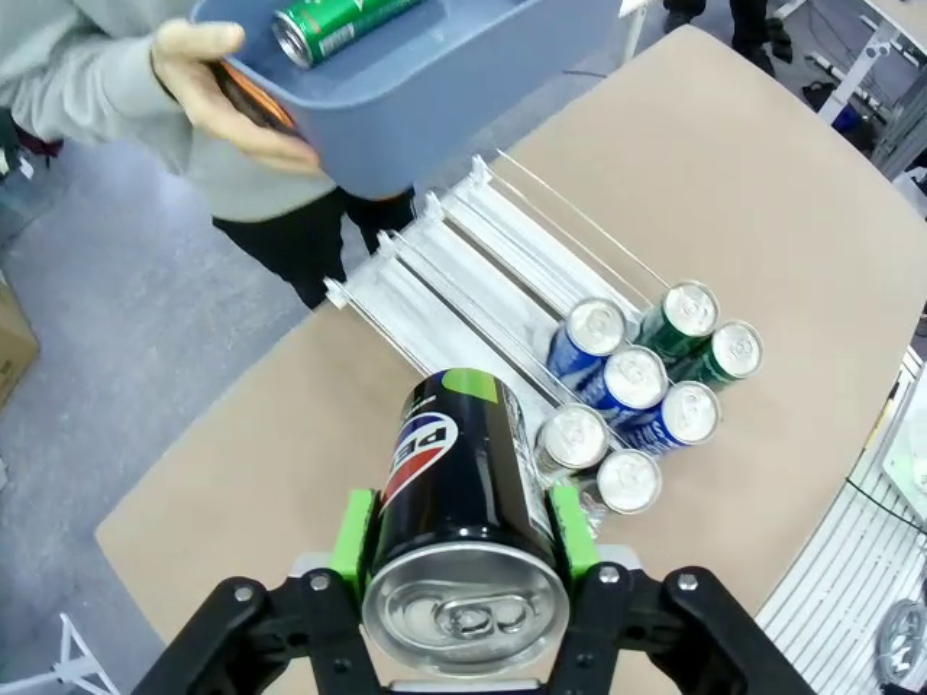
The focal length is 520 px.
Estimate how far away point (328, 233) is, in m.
0.77
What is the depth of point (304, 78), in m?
0.35
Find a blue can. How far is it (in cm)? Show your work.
Pixel: (590, 333)
Edge pixels: (565, 321), (605, 358)
Size in pixels = sqrt((605 - 565)^2 + (358 - 321)^2) = 54 px
True size ≈ 4.4 cm
Depth = focal length * true size / size in pixels = 520 * 4.4 / 54 = 42.4 cm
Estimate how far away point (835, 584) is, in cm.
58.6
